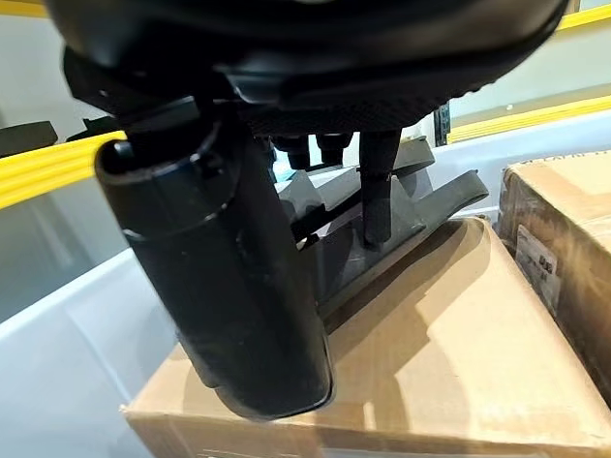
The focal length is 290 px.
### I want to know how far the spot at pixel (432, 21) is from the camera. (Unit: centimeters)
roughly 4.6cm

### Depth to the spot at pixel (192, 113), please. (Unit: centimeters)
roughly 5.3cm

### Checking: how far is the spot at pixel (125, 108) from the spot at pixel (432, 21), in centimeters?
roughly 5.3cm

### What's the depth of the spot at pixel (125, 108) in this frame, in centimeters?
roughly 5.2cm

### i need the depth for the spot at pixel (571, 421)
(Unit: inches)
roughly 4.4in

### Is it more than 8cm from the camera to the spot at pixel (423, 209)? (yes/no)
yes

